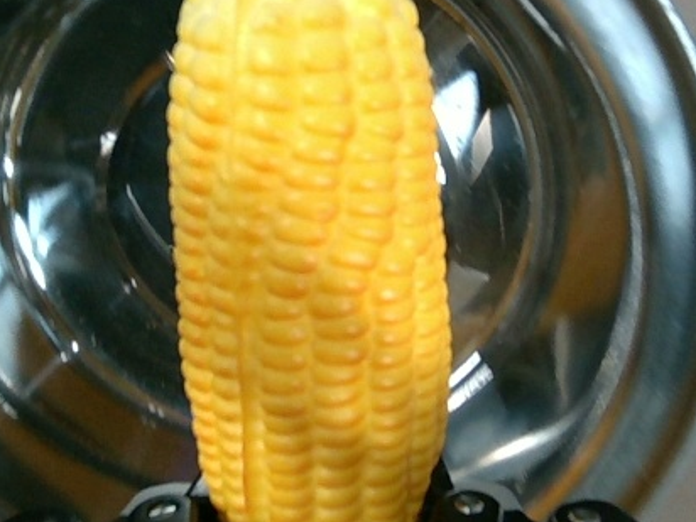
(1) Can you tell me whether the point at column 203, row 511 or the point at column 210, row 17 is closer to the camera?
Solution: point at column 210, row 17
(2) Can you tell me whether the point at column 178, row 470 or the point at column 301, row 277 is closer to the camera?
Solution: point at column 301, row 277
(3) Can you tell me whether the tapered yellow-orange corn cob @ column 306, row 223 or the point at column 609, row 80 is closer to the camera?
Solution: tapered yellow-orange corn cob @ column 306, row 223
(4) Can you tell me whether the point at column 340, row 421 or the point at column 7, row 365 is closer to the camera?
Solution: point at column 340, row 421
